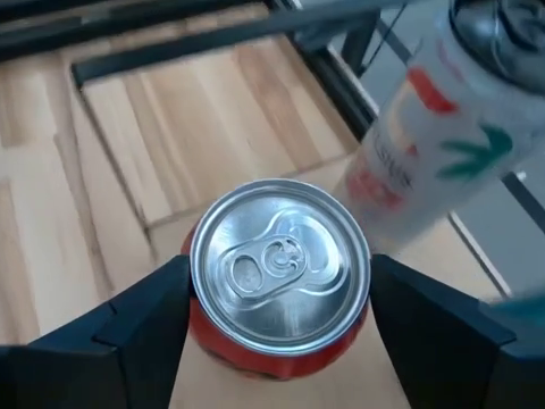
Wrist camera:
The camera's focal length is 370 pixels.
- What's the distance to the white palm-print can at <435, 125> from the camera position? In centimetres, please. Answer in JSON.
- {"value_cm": 12.9}
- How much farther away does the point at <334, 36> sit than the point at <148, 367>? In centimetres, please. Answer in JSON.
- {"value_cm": 29.3}
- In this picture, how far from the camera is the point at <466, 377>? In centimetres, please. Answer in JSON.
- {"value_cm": 6.9}
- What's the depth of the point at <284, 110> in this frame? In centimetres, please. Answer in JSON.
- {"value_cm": 34.8}
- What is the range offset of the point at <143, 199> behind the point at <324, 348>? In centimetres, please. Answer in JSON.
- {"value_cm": 19.3}
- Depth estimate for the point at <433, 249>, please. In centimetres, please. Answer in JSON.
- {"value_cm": 25.2}
